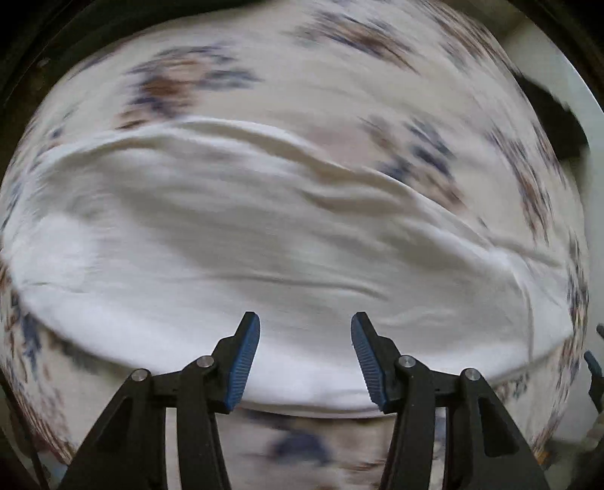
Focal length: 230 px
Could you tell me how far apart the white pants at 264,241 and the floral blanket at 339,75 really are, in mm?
240 mm
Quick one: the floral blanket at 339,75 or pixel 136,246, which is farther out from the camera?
the floral blanket at 339,75
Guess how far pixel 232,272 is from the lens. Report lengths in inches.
6.7 in
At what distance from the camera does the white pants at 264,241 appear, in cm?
17.7 cm
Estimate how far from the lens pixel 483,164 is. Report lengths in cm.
23.6 cm
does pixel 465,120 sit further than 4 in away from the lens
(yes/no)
yes
